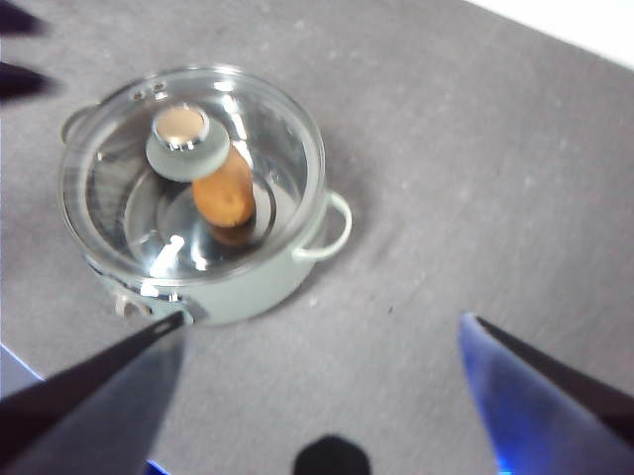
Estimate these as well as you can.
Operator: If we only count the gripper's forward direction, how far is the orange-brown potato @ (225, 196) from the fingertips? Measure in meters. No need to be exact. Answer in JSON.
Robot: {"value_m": 0.31}
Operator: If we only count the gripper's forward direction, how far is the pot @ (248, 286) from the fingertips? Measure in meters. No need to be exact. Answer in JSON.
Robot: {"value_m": 0.24}
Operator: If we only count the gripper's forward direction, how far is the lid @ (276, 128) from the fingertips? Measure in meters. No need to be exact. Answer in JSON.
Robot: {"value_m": 0.37}
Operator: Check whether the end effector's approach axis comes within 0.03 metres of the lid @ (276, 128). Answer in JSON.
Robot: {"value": false}
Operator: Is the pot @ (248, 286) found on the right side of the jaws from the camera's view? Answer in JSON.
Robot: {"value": false}
